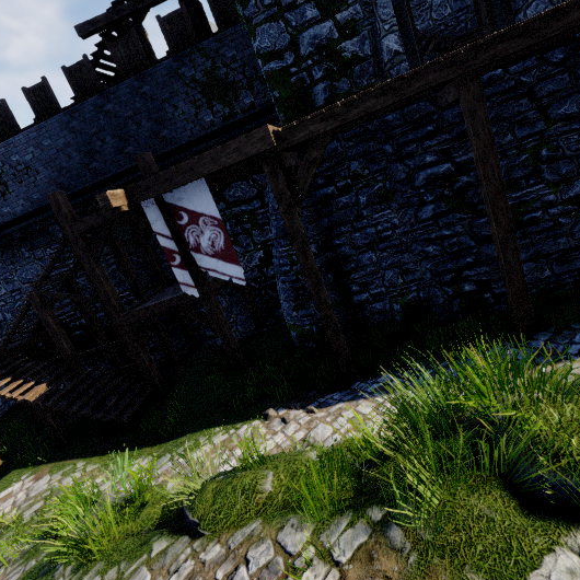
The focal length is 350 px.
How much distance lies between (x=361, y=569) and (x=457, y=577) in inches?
27.3

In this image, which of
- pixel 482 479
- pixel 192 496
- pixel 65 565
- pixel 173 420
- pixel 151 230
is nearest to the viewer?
pixel 482 479

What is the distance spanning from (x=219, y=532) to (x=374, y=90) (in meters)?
7.10

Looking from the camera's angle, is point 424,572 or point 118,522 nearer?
point 424,572

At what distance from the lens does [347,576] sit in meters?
2.64

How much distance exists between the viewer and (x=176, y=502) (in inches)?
209

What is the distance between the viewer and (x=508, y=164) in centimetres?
816

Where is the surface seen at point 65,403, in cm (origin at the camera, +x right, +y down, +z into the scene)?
(-669, 333, 1087)

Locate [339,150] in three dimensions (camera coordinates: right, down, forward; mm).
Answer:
(1340, -3737, 9054)

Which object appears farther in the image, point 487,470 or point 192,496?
point 192,496

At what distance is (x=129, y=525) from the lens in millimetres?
5333

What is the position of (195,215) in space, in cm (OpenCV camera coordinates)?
(-222, -181, 824)

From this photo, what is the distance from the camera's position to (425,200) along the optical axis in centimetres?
876

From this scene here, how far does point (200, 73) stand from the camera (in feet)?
36.9

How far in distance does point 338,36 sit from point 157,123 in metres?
6.84

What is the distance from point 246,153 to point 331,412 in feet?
18.7

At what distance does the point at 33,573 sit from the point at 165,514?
212 cm

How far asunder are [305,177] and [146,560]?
6.50 meters

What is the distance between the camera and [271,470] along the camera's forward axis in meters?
4.31

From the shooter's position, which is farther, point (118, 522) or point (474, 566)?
point (118, 522)

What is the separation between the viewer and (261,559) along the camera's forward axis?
322 centimetres

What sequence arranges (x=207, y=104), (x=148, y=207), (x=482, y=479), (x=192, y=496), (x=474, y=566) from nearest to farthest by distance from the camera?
(x=474, y=566)
(x=482, y=479)
(x=192, y=496)
(x=148, y=207)
(x=207, y=104)

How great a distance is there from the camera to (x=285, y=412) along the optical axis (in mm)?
8127
